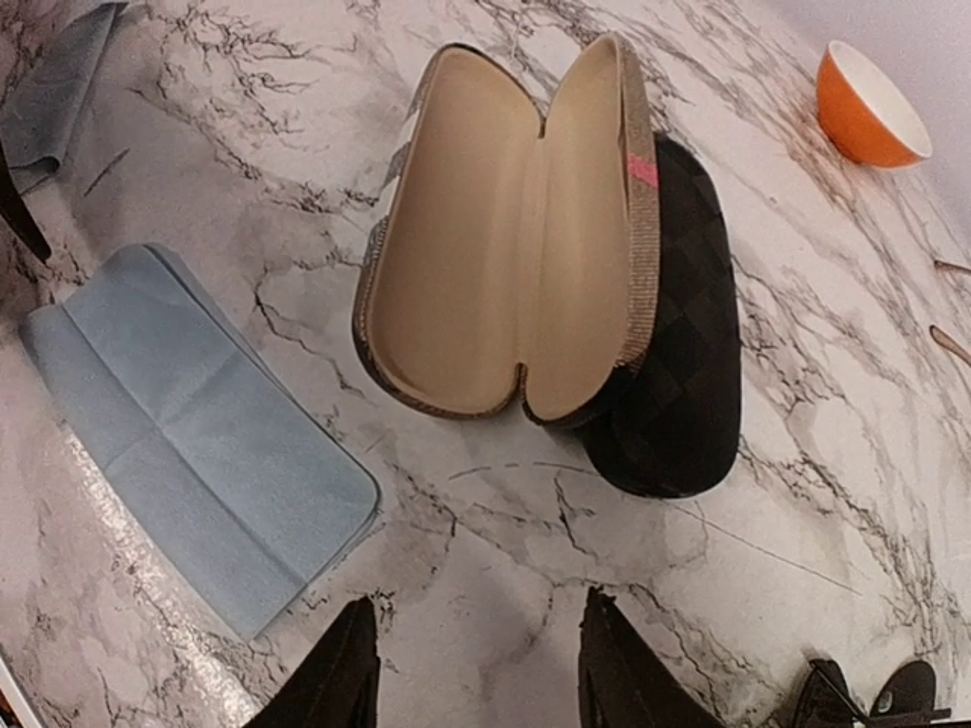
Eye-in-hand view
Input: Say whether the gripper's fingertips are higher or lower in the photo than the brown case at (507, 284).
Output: In the photo, the gripper's fingertips appear lower than the brown case at (507, 284).
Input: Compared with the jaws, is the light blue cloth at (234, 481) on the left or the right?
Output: I'm going with left.
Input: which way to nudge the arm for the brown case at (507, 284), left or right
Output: The answer is right.
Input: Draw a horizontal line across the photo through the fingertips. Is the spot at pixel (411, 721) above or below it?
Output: In the photo, the spot at pixel (411, 721) is below the fingertips.
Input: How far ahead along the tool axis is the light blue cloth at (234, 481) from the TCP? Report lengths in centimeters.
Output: Roughly 5.9 centimeters.
